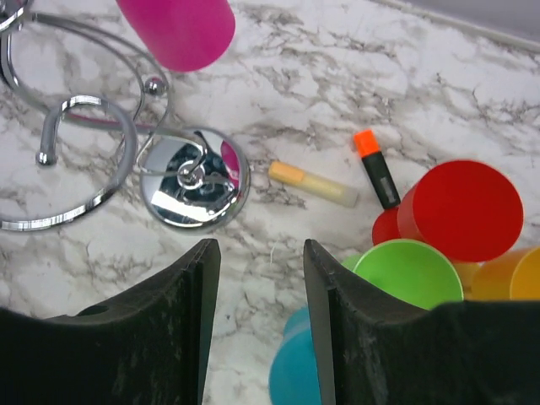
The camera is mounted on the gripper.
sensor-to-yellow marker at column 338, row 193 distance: 42.1cm
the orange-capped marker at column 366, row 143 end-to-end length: 10.6cm
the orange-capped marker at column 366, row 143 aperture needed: 2.6cm
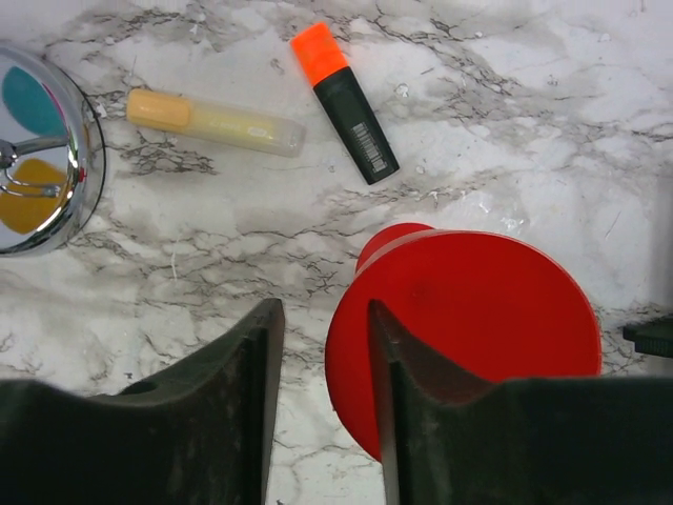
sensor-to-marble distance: 27.1cm
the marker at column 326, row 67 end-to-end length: 10.5cm
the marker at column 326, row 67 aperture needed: 2.6cm
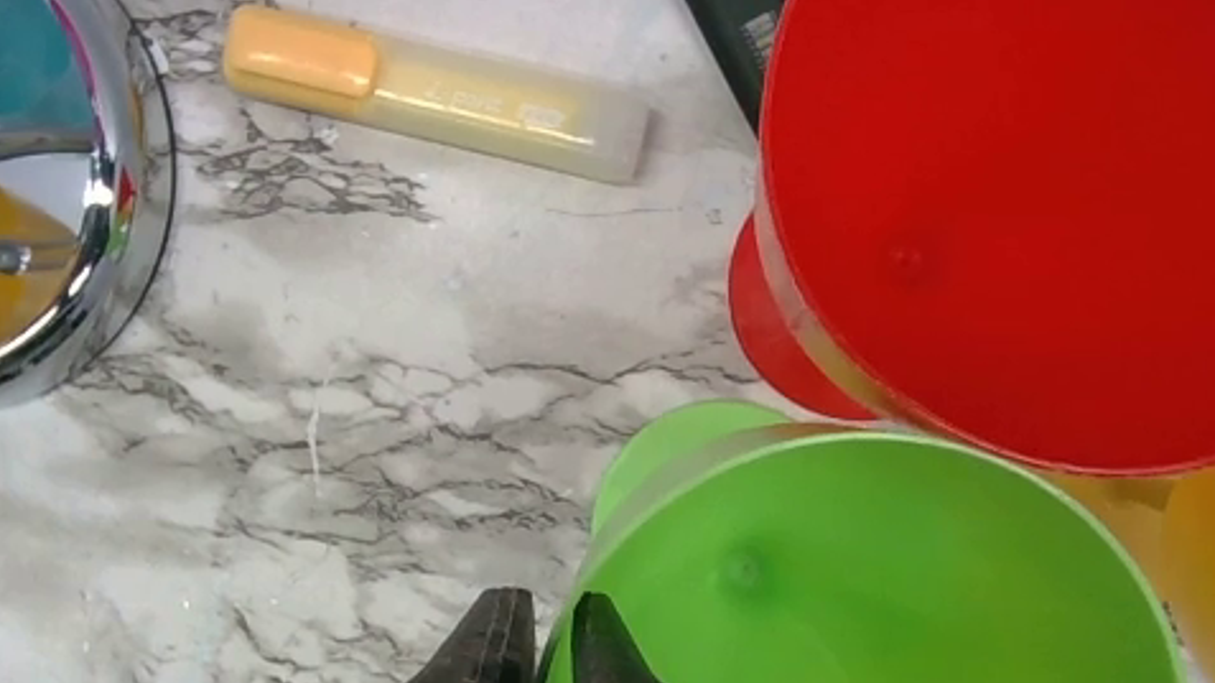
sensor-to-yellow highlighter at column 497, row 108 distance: 26.9cm
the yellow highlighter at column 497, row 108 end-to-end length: 11.5cm
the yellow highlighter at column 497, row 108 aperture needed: 2.4cm
